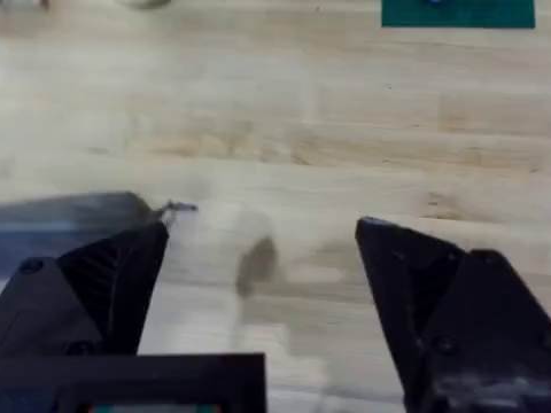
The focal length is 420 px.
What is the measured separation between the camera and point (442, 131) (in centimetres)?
44.3

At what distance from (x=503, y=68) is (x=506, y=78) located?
0.040 ft

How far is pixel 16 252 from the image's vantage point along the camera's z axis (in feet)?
1.176

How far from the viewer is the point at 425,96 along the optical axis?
0.450 m

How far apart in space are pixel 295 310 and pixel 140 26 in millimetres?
364

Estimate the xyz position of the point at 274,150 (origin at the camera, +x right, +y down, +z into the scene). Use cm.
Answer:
(-0.1, -5.9, 44.7)

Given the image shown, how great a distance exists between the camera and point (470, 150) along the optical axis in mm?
439

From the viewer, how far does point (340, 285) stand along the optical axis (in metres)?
0.422

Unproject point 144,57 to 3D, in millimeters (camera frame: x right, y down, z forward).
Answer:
(-151, -170, 472)

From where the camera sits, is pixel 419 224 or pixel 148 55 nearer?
pixel 419 224

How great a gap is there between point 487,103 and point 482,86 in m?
0.020

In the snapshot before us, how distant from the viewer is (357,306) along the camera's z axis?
0.418 meters

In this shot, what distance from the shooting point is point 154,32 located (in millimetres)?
477

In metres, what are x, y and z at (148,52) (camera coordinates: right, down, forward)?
(-0.146, -0.177, 0.473)

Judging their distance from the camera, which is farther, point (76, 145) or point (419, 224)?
point (76, 145)

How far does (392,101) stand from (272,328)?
26.7 centimetres

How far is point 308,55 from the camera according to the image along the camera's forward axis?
0.464 meters

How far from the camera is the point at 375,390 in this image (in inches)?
15.98

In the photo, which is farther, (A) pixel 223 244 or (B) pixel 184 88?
(B) pixel 184 88

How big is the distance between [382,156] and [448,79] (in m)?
0.110

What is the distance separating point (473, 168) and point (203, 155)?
28.0 cm
